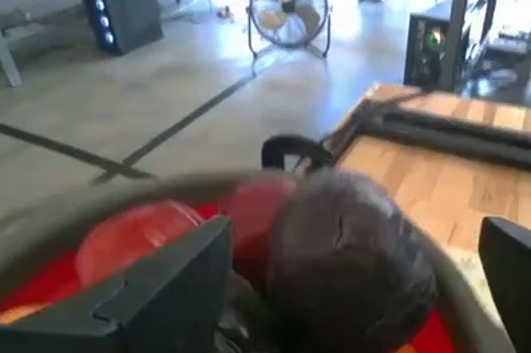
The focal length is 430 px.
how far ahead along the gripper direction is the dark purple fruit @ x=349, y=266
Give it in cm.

1.1 cm.

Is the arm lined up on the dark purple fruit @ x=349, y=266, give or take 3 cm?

Yes.

